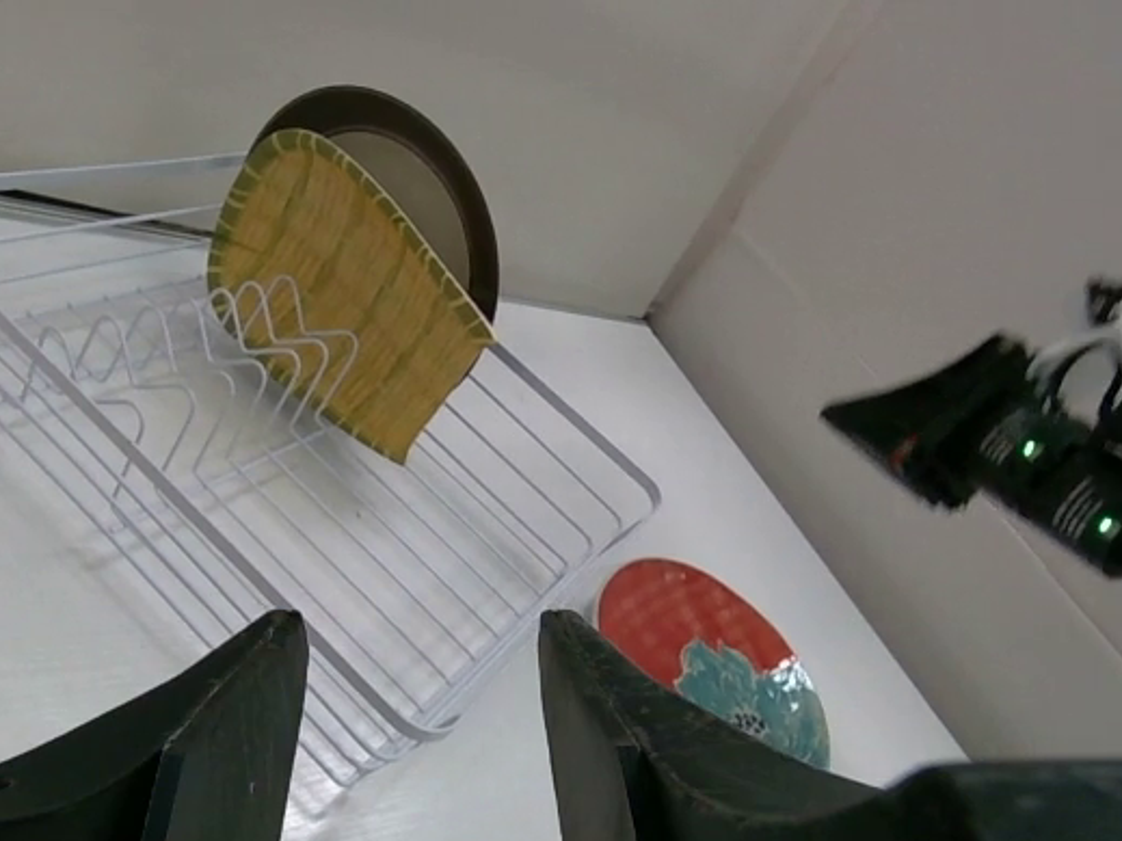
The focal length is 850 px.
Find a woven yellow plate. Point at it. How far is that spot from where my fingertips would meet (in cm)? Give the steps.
Where the fingertips would meet: at (418, 623), depth ≈ 14.9 cm
Woven yellow plate: at (308, 217), depth ≈ 54.4 cm
Ahead = object depth − fingertip depth = 54.4 − 14.9 = 39.5 cm
Right of the fingertips ≈ -8.7 cm
Down from the fingertips ≈ -21.8 cm
Straight-line distance = √(ahead² + right² + down²) = √(39.5² + (-8.7)² + (-21.8)²) = 45.9 cm
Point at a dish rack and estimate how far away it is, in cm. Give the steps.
Location: (83, 329)
Opposite edges: (33, 173), (509, 650)
Span in the image = √((509 − 33)² + (650 − 173)²) = 674 px
Real span ≈ 46.8 cm
Depth = focal length × real span / span in the image = 850 × 46.8 / 674 = 59.0 cm
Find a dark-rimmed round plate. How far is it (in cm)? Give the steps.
Location: (385, 135)
Opposite edges: (299, 98), (497, 248)
Span in the image = √((497 − 299)² + (248 − 98)²) = 248 px
Real span ≈ 15.8 cm
Depth = focal length × real span / span in the image = 850 × 15.8 / 248 = 54.2 cm
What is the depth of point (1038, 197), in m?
0.74
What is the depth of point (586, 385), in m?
0.88
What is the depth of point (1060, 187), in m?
0.73
